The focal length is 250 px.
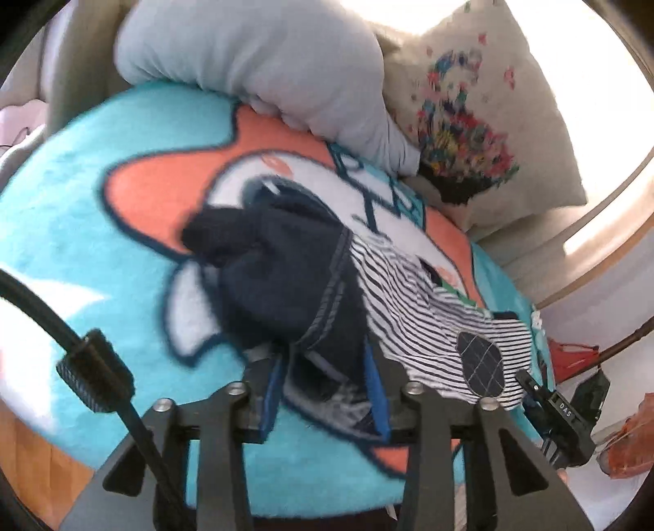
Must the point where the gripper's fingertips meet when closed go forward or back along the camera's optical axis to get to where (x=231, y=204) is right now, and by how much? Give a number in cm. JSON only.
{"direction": "forward", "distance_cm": 4.2}

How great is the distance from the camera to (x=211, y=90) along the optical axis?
23.6 centimetres

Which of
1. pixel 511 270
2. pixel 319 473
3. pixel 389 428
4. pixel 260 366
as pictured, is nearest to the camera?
pixel 389 428

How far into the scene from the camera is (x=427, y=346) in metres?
0.198

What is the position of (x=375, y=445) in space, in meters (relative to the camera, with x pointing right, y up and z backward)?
(0.034, -0.117, -0.139)

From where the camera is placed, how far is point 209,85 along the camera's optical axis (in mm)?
213

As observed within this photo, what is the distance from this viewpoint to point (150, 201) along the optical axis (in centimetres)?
13.5

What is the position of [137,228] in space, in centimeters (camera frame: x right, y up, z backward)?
(-11.8, 2.8, -12.3)

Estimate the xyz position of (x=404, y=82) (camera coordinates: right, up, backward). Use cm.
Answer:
(9.9, 24.3, -23.8)

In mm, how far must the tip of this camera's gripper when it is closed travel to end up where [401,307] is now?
87

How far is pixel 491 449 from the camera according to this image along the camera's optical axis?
0.148ft

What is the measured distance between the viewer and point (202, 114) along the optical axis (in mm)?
207

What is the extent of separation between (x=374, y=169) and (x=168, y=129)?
0.878ft

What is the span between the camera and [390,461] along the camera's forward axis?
0.137 metres

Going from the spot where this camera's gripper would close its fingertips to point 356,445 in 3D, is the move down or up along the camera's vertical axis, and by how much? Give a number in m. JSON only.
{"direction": "down", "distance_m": 0.076}

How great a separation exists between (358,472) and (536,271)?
0.686 metres

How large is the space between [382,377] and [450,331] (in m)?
0.177

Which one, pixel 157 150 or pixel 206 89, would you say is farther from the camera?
pixel 206 89

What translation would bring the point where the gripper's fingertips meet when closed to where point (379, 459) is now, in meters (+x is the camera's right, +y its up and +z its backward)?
(0.037, -0.093, -0.004)

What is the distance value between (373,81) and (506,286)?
19.58 inches

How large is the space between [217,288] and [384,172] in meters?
0.299

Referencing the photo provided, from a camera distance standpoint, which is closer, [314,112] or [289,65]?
[289,65]

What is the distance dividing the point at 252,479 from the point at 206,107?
0.337 m

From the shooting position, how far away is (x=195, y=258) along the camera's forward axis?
0.138 meters

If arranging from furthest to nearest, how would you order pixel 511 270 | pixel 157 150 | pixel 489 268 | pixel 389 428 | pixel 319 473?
1. pixel 511 270
2. pixel 489 268
3. pixel 157 150
4. pixel 319 473
5. pixel 389 428

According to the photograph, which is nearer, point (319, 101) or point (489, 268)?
point (319, 101)

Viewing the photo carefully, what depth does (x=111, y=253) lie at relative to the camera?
4.21 inches
